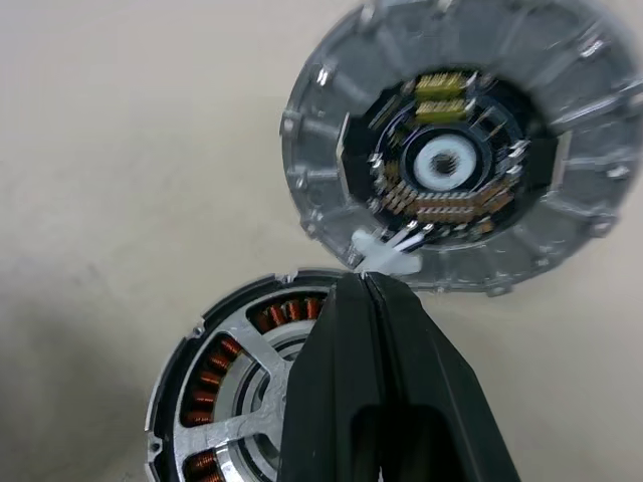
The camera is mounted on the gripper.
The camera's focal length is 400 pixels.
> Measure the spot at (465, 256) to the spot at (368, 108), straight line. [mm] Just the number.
53
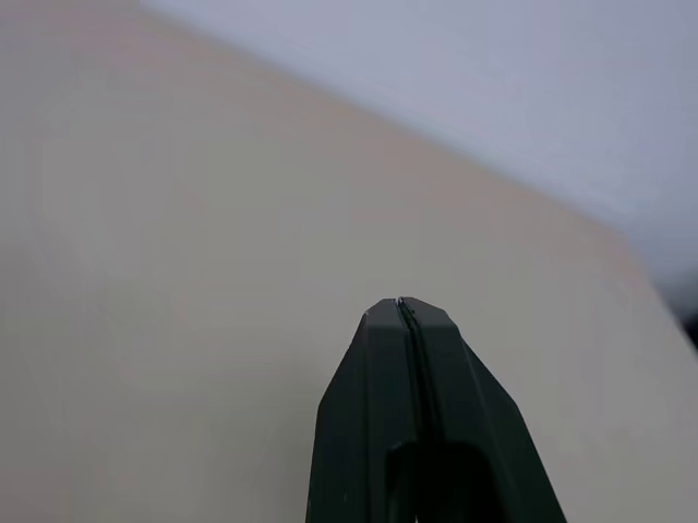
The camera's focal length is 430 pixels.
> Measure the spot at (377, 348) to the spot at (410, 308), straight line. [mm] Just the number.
15
